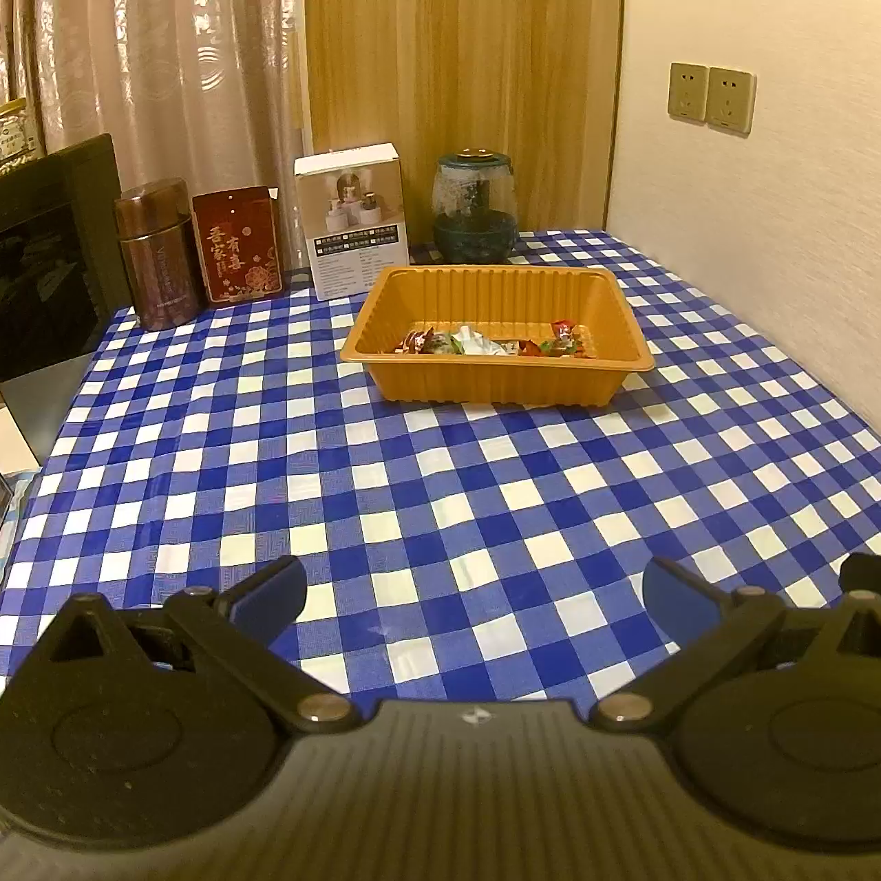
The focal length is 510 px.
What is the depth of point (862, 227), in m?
0.404
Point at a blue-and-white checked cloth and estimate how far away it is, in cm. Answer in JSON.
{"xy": [475, 551], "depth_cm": 35.7}
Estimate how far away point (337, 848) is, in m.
0.037
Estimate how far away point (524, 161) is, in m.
0.767
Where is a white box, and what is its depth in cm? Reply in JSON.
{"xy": [349, 194], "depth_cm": 58.4}
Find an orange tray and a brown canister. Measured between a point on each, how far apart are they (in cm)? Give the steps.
Orange tray: pixel (506, 303), depth ≈ 59.6 cm
Brown canister: pixel (153, 213), depth ≈ 52.8 cm
Gap in the image plane ≈ 47.6 cm
Depth gap = 59.6 − 52.8 = 6.8 cm
Total distance = √(gap in the image plane² + depth gap²) = √(47.6² + 6.8²) = 48.1 cm
